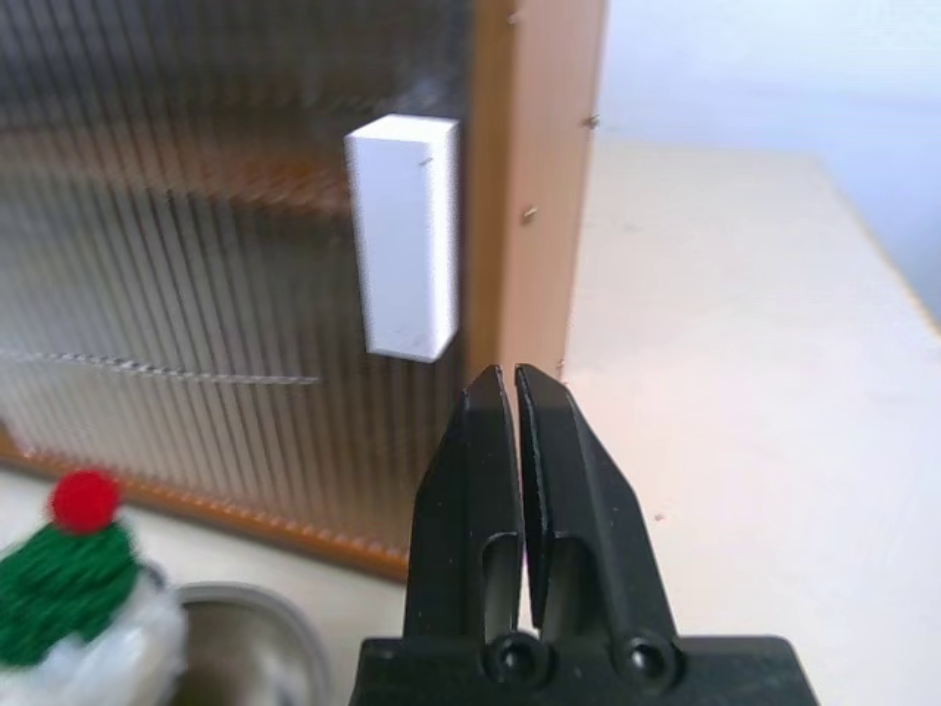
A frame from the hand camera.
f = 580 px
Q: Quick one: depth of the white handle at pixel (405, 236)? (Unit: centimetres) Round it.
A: about 14 cm
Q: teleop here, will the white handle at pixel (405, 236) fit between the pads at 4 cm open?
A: yes
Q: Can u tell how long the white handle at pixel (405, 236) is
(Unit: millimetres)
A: about 60 mm
